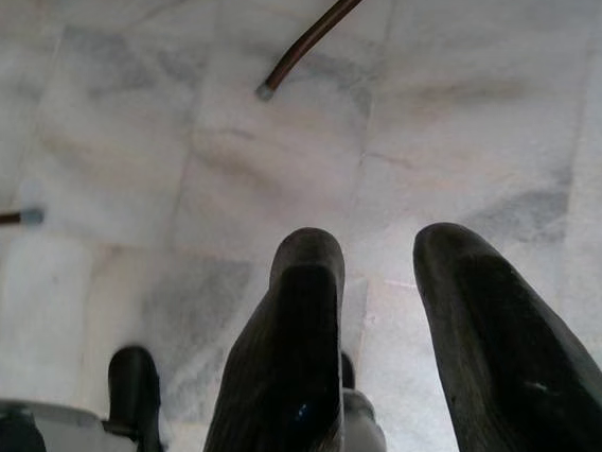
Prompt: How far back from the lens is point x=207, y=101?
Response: 70.1 cm

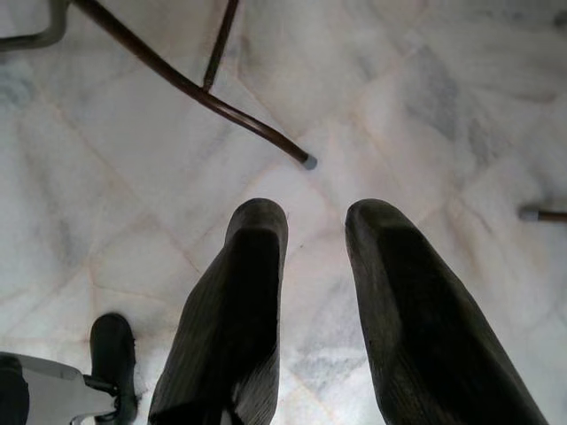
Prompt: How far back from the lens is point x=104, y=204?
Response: 64.6 cm

